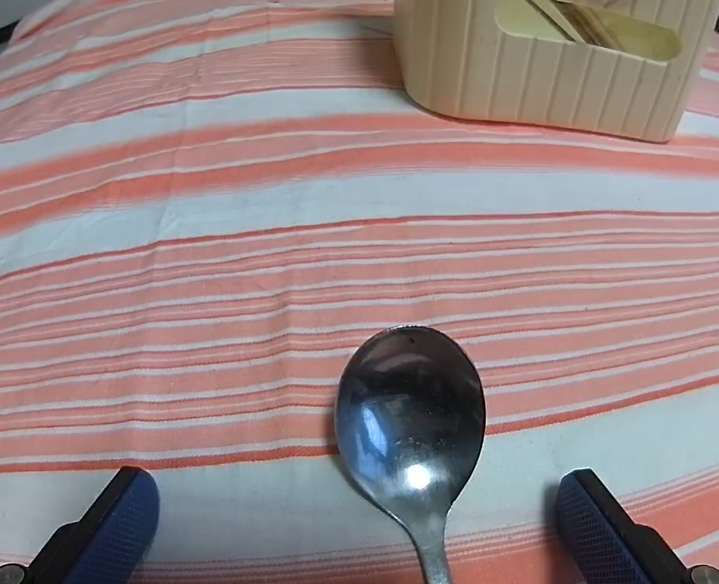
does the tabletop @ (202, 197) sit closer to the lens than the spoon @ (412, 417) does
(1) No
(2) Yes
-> 1
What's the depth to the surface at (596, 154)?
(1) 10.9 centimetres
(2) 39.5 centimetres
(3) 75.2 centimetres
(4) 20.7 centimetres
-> 4
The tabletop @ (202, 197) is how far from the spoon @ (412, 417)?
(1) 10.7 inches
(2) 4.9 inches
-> 2
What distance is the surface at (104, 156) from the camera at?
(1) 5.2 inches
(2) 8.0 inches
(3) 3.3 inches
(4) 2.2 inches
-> 2
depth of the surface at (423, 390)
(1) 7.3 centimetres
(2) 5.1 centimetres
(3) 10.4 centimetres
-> 3
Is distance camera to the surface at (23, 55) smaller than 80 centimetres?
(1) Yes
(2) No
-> 1
